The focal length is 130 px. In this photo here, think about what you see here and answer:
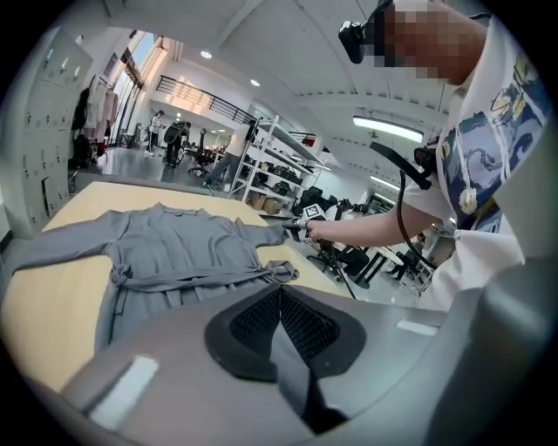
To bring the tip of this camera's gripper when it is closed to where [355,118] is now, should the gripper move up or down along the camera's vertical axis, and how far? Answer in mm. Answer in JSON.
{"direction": "up", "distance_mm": 1793}

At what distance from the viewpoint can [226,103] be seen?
17.452ft

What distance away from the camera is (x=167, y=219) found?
0.408 m

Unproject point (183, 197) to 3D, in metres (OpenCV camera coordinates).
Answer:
(-0.526, -0.136, 0.646)

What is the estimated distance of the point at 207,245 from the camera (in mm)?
394

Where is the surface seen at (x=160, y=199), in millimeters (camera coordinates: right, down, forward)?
(-563, -104, 513)

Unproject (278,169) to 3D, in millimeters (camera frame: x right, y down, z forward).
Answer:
(36, -1156, 2804)

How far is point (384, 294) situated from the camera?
199.5cm

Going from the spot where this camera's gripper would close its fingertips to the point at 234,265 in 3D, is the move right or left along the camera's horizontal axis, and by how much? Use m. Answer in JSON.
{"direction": "left", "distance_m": 0.134}

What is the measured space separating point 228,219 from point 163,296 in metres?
0.447

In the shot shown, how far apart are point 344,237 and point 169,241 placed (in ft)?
1.878

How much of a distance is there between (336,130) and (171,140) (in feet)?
14.103

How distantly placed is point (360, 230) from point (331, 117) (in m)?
3.416

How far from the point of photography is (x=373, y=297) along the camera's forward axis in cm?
181.1

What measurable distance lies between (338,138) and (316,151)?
2.874 feet

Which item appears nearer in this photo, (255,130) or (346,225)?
(346,225)

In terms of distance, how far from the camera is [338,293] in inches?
18.45

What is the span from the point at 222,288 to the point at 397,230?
503mm

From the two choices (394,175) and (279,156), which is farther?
(394,175)

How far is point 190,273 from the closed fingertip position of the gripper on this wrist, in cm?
28.0

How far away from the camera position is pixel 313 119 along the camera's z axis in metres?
2.885

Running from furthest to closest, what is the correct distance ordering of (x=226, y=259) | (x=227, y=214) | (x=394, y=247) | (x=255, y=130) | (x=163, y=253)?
(x=394, y=247), (x=255, y=130), (x=227, y=214), (x=226, y=259), (x=163, y=253)

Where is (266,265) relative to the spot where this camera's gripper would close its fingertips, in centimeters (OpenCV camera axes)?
(-4.5, 10.0, 33.5)

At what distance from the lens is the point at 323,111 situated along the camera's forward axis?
238.7 centimetres

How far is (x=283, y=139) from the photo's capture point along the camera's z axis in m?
2.581

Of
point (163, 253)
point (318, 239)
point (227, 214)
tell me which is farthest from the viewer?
point (227, 214)
